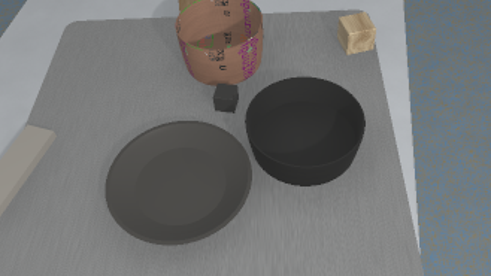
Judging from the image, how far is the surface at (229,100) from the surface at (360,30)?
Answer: around 17 cm
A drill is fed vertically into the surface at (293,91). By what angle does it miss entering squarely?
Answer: around 83°
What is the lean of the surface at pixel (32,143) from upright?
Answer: around 89°
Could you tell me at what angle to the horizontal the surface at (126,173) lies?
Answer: around 28°
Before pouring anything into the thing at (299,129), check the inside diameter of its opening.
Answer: around 11 cm
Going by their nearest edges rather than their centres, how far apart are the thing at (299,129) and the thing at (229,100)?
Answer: around 3 cm
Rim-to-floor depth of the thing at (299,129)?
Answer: around 3 cm
